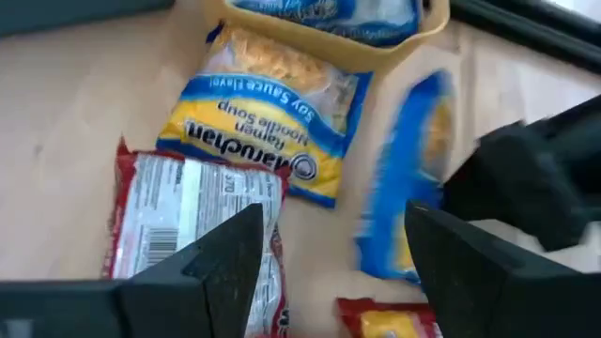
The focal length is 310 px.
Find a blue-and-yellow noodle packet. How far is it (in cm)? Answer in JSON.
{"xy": [268, 109], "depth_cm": 21.8}
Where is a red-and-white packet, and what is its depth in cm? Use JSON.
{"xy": [180, 193], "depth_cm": 17.5}
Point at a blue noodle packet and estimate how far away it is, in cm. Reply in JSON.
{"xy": [377, 23], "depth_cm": 24.3}
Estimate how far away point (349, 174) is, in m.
0.251
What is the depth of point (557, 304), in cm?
4.8
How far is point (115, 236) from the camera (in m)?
0.162
